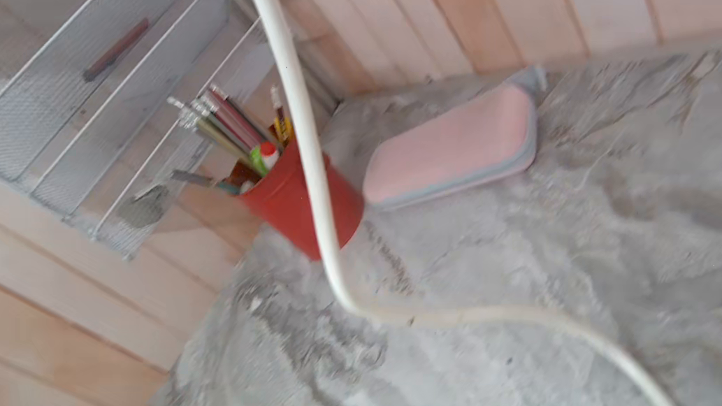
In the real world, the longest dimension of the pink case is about 17.6 centimetres.
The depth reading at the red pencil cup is 45.4 centimetres.
